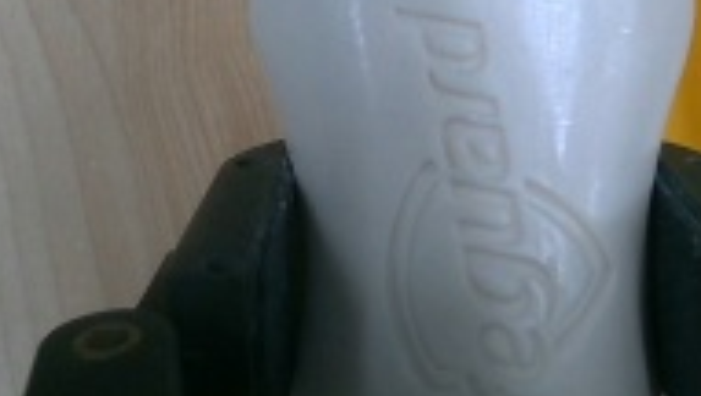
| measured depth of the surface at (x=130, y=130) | 0.187 m |
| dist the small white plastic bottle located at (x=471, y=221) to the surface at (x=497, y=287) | 0.007 m |
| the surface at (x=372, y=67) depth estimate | 0.082 m |
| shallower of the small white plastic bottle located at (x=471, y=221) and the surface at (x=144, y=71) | the small white plastic bottle located at (x=471, y=221) |
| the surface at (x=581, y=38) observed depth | 0.080 m |
